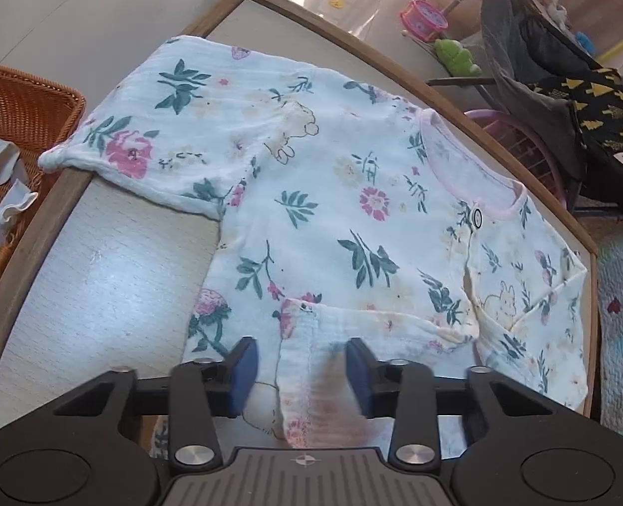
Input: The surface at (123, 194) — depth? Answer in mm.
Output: 170 millimeters from the camera.
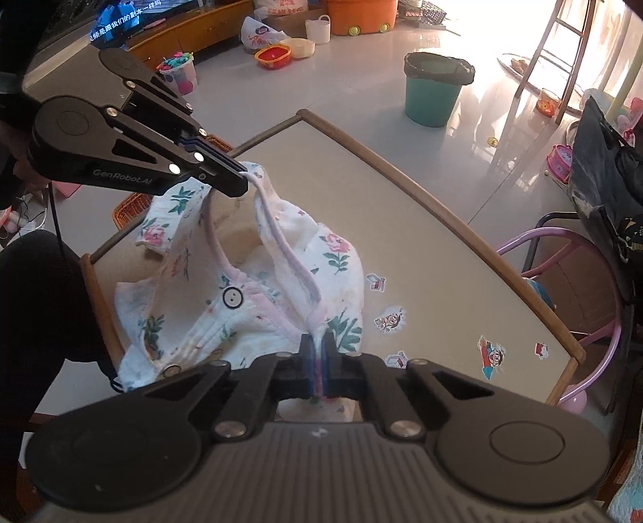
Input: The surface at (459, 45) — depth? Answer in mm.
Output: 1559 millimeters from the camera.
